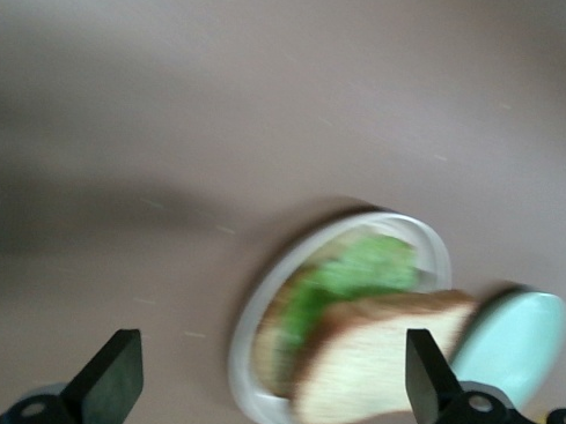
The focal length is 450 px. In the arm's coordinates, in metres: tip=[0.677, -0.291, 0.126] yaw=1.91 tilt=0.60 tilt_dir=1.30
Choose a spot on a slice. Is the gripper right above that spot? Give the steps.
Slice: at (350, 366)
Spot straight below the gripper: (176, 193)
Error right in the image ≈ 0.080 m
Error up in the image ≈ -0.121 m
Image right, in the arm's axes = (cos(yaw), sin(yaw)) = (cos(1.91), sin(1.91)) = (-0.333, 0.943)
Image up, in the arm's axes = (-sin(yaw), cos(yaw)) = (-0.943, -0.333)
Move = error right × image right + error up × image up = 0.080 × (-0.333, 0.943) + (-0.121) × (-0.943, -0.333) = (0.087, 0.116) m
New position = tip + move = (0.677, -0.291) + (0.087, 0.116) = (0.764, -0.175) m
Length of the move = √(0.087² + 0.116²) = 0.145 m
Lined up (within 0.02 m)? 0.145 ≥ 0.02, so no
